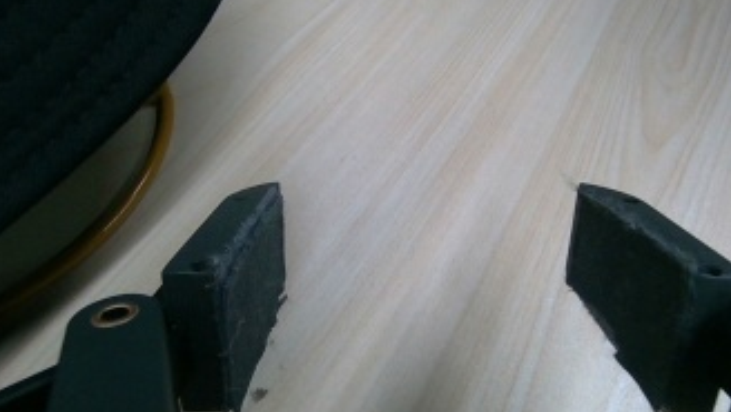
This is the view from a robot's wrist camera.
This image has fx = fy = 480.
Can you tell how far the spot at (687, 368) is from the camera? 7.0cm.
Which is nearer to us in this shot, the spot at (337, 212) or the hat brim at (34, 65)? The hat brim at (34, 65).
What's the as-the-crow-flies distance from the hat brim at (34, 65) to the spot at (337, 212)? 9.7cm.
